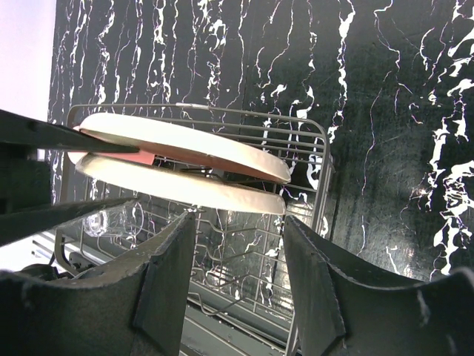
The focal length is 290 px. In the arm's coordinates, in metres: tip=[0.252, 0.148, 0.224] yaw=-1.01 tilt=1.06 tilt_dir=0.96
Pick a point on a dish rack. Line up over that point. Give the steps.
Dish rack: at (239, 285)
Where the gripper would land: (345, 208)
Error right in the image ≈ -0.145 m
Error up in the image ≈ -0.109 m
Image right, in the arm's axes = (cos(yaw), sin(yaw)) = (cos(-1.01), sin(-1.01)) = (0.532, -0.847)
Image up, in the arm's axes = (-sin(yaw), cos(yaw)) = (0.847, 0.532)
Move = error right * image right + error up * image up = -0.145 * (0.532, -0.847) + (-0.109) * (0.847, 0.532) = (-0.169, 0.065) m
Target = tip + move = (0.252, 0.148) + (-0.169, 0.065) = (0.083, 0.213) m
Distance to move = sqrt((-0.169)^2 + 0.065^2) = 0.181 m
Lined up before moving (within 0.02 m)? 0.181 >= 0.02, so no
